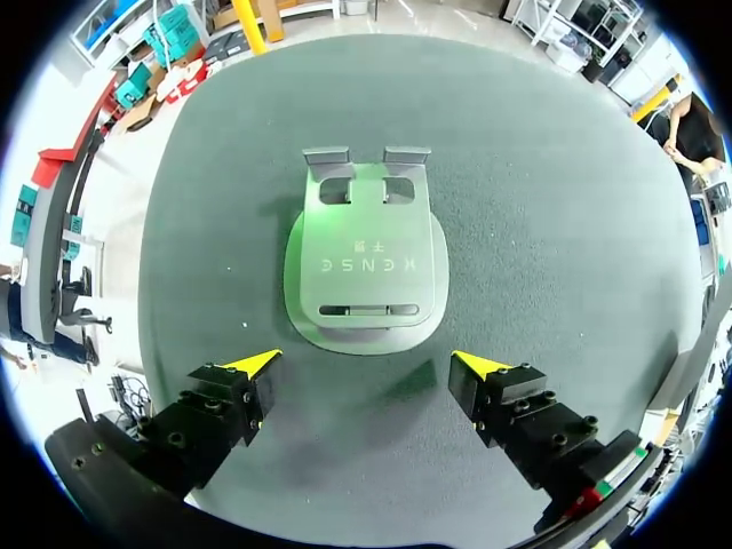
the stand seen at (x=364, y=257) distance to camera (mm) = 103
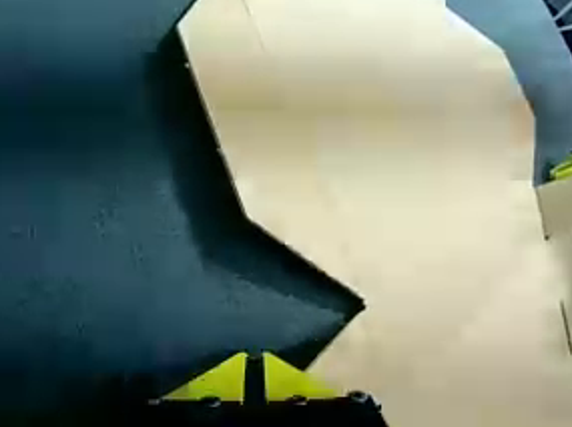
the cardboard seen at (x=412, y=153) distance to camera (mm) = 176
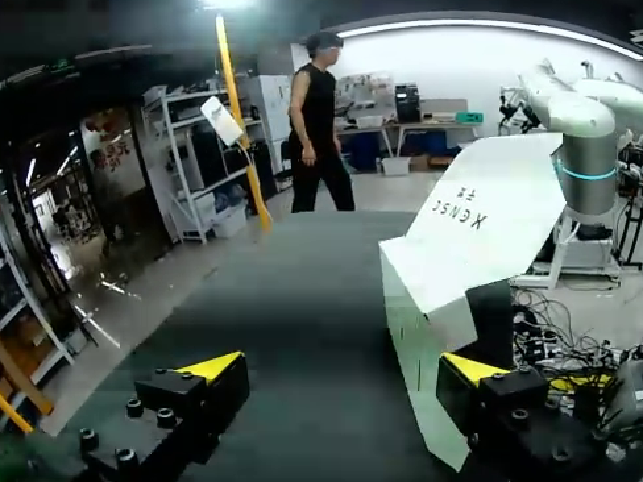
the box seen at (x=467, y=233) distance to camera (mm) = 230
